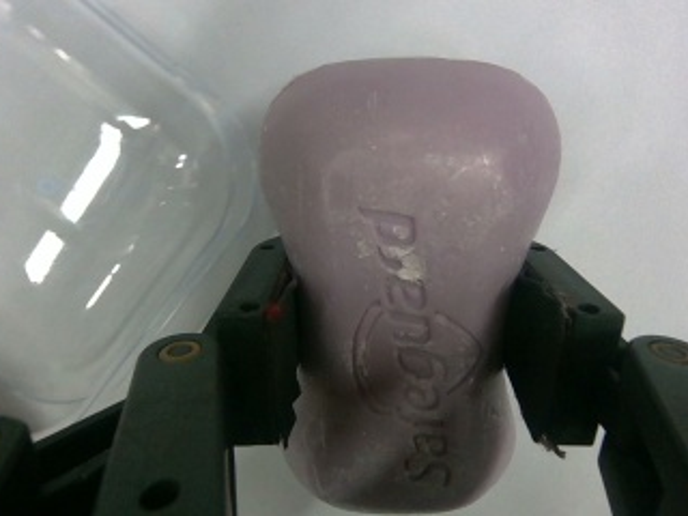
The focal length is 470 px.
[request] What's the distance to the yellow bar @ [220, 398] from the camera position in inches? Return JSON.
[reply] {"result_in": null}
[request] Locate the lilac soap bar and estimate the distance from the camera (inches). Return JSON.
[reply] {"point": [409, 267], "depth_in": 2.6}
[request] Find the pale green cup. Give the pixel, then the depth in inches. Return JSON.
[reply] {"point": null, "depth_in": null}
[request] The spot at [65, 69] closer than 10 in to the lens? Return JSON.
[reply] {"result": true}
